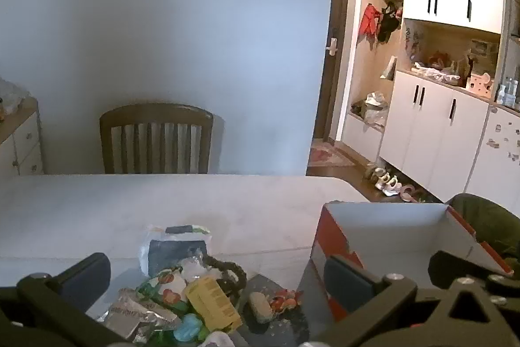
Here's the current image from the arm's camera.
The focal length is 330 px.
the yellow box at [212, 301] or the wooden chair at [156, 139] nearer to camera yellow box
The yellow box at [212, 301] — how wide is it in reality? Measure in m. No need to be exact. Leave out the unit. 0.05
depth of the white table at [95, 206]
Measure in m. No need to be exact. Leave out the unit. 0.73
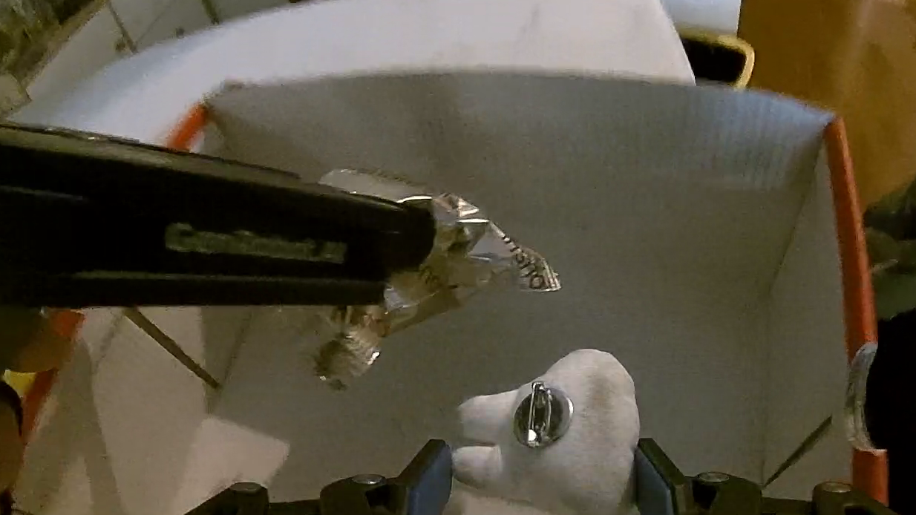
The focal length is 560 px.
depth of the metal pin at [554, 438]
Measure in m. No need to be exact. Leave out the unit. 0.12
